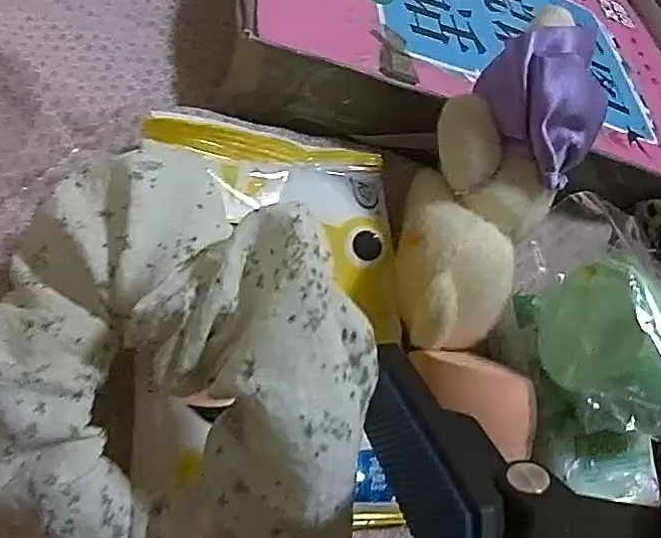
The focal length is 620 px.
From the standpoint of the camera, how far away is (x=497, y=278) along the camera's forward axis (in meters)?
0.16

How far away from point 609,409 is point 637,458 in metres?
0.04

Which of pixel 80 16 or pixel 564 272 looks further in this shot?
pixel 564 272

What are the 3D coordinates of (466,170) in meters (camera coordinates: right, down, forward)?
(0.038, -0.026, 0.165)

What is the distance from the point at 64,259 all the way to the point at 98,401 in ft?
0.12

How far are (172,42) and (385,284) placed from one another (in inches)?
4.52

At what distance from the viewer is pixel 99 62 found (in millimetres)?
179

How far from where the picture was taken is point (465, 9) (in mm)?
287

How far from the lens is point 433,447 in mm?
94

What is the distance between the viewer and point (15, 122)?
0.512ft

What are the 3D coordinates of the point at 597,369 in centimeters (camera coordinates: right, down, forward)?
(7.3, 2.8, 15.6)

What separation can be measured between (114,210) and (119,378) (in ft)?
0.14

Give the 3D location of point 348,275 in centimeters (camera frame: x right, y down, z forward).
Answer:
(0.5, 0.2, 17.2)

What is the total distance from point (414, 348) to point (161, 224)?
79 mm

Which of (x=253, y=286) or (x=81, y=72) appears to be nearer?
(x=253, y=286)

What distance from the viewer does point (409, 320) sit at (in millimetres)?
161

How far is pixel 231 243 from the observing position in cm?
11.5

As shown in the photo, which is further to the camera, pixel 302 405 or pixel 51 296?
pixel 51 296

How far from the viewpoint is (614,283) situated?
0.16 metres

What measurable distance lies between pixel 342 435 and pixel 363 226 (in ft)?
0.29

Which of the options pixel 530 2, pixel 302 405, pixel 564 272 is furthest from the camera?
pixel 530 2

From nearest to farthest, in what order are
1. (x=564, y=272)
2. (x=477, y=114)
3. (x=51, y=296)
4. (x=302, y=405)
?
(x=302, y=405), (x=51, y=296), (x=477, y=114), (x=564, y=272)

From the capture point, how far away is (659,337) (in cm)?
15.1
